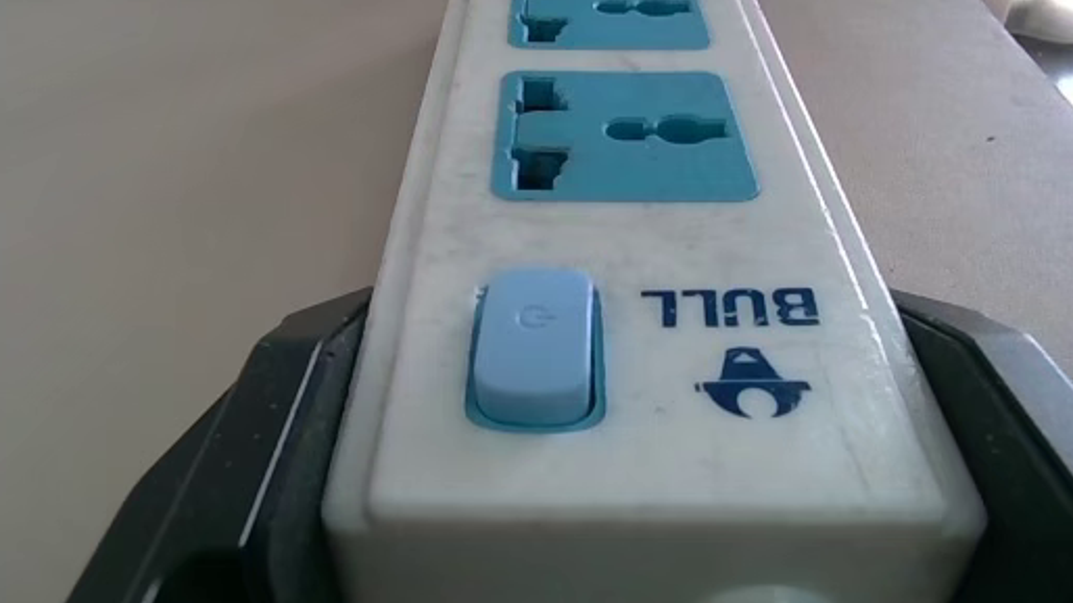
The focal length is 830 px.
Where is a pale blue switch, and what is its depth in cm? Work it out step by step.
Pixel: (535, 347)
Opposite edges: (473, 344), (600, 352)
Apparent span = √((600 - 473)² + (352 - 344)²) = 127 px
Actual span ≈ 1.2 cm
Depth = focal length × actual span / apparent span = 830 × 1.2 / 127 = 7.8 cm
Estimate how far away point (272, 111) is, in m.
0.181
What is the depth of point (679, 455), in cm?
7.0
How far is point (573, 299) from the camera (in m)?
0.080
